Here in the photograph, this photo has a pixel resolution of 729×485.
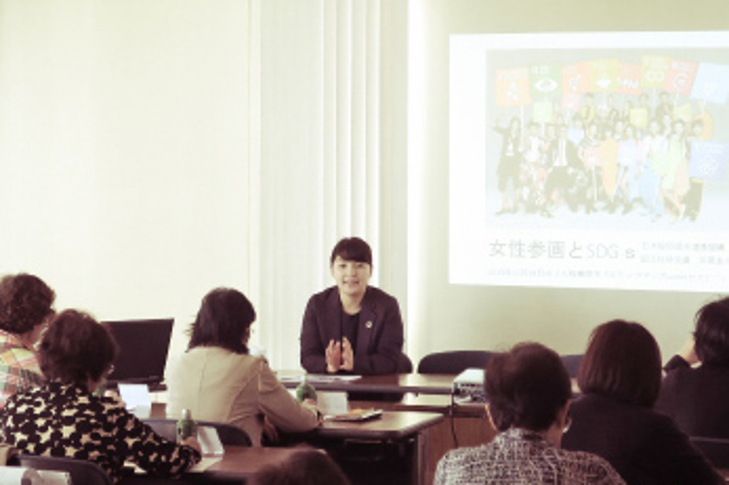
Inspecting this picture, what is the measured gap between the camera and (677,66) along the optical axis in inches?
405

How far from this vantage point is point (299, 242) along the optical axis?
35.3ft

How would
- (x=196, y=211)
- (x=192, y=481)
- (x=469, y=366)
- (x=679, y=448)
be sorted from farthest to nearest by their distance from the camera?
(x=196, y=211) > (x=469, y=366) > (x=192, y=481) > (x=679, y=448)

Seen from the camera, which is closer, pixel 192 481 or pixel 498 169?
pixel 192 481

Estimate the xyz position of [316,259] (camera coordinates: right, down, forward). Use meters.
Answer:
(-0.29, 0.10, 10.73)

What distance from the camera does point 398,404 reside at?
344 inches

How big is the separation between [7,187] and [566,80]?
3.63m

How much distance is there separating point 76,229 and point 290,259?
1.50 metres

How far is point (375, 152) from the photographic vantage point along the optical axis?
10614 mm

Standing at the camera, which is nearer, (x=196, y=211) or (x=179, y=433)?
(x=179, y=433)

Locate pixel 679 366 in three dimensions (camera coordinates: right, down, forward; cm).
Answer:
(129, 51, 736)

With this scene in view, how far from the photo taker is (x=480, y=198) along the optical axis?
10663mm

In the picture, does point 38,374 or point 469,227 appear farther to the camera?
point 469,227

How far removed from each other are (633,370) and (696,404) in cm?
153

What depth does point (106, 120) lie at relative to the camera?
11231 millimetres

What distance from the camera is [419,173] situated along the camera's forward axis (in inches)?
425

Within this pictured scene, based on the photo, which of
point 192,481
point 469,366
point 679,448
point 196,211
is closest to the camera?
point 679,448

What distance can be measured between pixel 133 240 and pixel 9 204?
0.86 metres

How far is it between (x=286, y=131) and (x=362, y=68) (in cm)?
60

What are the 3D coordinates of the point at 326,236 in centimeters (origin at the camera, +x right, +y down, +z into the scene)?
(-23, -4, 1072)

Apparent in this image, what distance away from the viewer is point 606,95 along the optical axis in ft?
34.1

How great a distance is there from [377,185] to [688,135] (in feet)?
6.00

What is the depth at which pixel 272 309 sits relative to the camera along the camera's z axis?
10.8 metres
